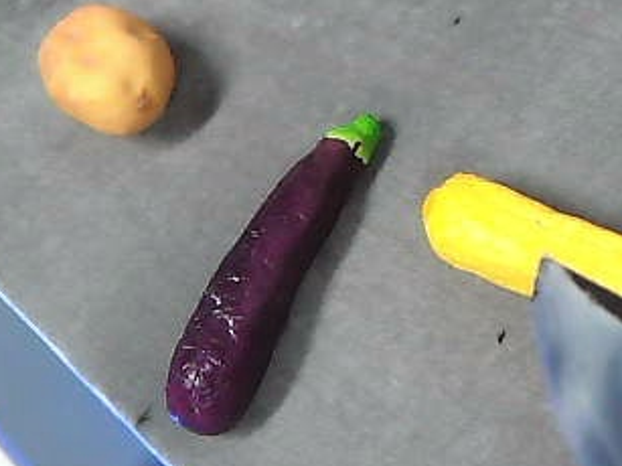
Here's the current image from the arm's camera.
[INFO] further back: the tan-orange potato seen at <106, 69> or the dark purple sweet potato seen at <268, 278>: tan-orange potato
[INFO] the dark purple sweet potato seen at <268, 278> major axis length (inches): 6.0
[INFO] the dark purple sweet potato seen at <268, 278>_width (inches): 1.3
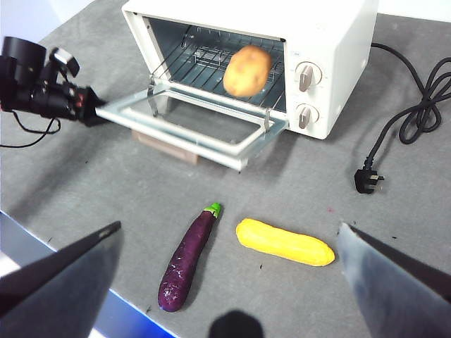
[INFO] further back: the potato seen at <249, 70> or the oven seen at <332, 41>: potato
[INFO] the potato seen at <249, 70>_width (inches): 2.5
